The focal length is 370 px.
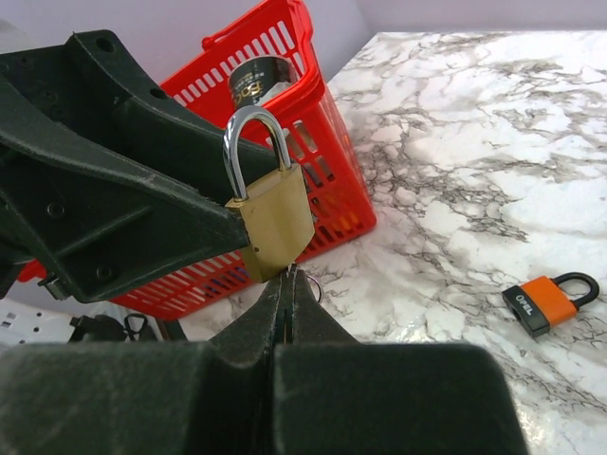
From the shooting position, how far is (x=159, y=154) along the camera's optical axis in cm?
16.9

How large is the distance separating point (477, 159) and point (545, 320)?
23.6 cm

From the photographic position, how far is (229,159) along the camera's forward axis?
0.119 m

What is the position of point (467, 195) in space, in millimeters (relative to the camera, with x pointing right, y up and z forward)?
(198, 42, 455)

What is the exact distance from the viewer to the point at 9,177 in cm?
13.2

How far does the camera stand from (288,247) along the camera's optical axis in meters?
0.138

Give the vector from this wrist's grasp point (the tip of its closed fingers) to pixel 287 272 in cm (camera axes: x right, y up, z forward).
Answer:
(-0.1, 0.3, -0.8)

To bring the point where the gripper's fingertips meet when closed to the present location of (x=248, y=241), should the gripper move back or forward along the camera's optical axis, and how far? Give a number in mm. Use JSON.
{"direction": "back", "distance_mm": 28}

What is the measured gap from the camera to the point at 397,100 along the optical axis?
64.2 cm

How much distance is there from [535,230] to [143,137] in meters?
0.384

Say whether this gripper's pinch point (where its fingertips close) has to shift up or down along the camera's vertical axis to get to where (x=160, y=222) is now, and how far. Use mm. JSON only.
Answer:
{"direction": "up", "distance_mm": 22}

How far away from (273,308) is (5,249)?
0.591ft

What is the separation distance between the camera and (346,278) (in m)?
0.480

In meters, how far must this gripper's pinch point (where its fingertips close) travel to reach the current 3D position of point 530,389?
0.278

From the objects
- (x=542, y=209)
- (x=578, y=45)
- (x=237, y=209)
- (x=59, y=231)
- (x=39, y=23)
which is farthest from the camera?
(x=39, y=23)

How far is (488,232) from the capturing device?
16.24 inches

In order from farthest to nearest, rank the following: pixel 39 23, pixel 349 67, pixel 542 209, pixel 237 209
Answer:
pixel 349 67
pixel 39 23
pixel 542 209
pixel 237 209

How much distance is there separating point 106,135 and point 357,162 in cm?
44.5

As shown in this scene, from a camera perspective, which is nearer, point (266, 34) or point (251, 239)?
point (251, 239)

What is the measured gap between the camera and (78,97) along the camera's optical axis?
0.539 ft

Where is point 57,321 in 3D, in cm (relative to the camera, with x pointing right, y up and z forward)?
(-30.5, -11.3, 45.2)

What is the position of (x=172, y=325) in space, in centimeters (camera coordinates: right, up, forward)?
(-21.9, -15.7, 60.8)

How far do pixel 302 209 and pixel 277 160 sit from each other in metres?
0.021

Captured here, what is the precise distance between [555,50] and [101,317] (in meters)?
0.728

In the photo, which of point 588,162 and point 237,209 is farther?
point 588,162

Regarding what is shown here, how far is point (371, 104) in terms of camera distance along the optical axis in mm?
678

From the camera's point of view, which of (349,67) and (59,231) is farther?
(349,67)
